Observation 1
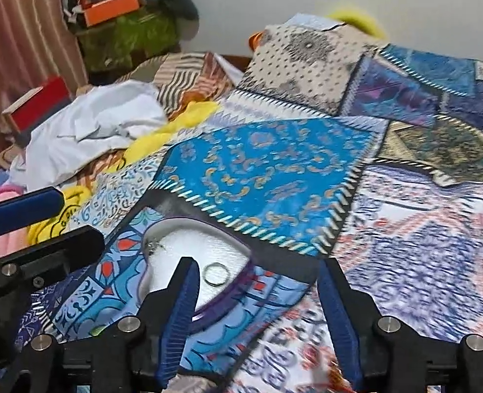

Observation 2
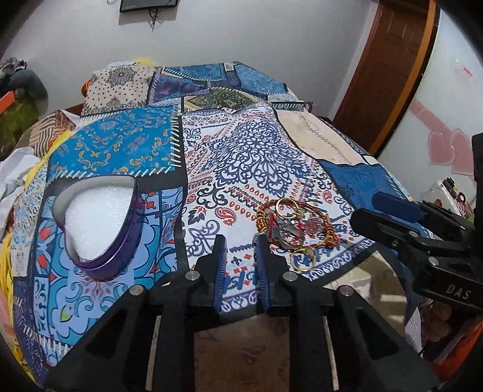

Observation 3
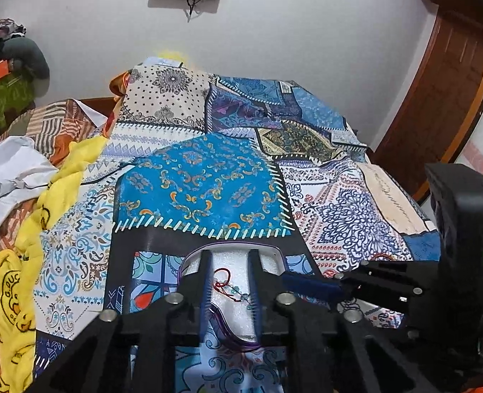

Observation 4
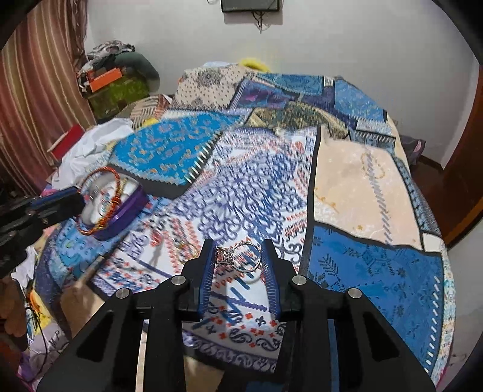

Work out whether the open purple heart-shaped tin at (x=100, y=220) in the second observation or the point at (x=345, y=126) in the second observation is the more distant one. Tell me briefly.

the point at (x=345, y=126) in the second observation

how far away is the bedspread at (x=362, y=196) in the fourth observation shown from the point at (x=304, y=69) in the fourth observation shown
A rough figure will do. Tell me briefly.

About 1.31 metres.

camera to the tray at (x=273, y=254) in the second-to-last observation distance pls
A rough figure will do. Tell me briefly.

0.20 metres, roughly.

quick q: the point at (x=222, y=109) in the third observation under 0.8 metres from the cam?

yep

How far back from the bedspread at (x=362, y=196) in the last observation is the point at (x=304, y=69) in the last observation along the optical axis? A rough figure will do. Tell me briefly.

Estimated 0.85 metres.

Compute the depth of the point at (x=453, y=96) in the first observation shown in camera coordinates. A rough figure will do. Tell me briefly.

0.53 metres.

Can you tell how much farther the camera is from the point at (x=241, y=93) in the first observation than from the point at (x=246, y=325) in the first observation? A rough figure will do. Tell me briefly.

Around 0.38 metres, I think.

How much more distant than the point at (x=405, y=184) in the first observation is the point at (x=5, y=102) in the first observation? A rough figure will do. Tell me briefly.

By about 0.97 metres.

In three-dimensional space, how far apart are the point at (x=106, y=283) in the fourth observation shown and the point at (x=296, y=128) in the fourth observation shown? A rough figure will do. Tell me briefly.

Around 0.41 metres, point to point.

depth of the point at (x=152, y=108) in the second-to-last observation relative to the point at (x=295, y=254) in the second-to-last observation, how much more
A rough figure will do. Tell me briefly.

by 0.22 metres

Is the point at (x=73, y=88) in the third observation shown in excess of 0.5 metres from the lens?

yep

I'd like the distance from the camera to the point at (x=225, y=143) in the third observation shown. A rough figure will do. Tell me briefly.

About 0.40 metres.

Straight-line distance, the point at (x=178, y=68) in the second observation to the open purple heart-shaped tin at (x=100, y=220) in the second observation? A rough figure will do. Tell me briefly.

Roughly 0.70 metres.

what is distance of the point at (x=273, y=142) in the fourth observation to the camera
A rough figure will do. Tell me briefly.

Maybe 0.24 metres.

